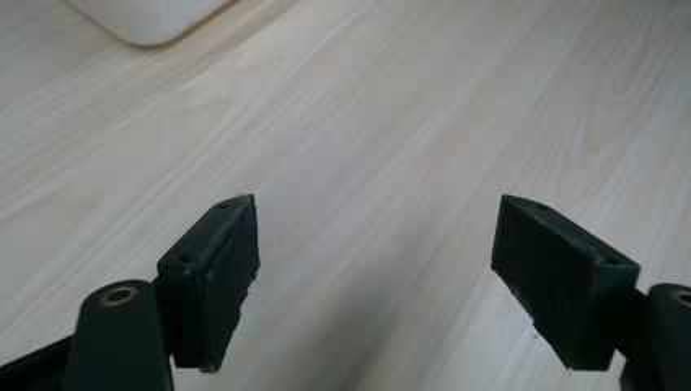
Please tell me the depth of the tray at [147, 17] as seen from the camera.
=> About 18.5 centimetres.
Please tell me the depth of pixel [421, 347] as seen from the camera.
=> About 13.7 centimetres.
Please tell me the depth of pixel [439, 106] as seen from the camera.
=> About 19.2 centimetres.
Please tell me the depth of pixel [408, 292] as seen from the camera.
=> About 14.7 centimetres.
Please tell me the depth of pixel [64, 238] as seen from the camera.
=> About 15.0 centimetres.
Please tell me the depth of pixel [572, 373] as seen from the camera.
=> About 13.5 centimetres.
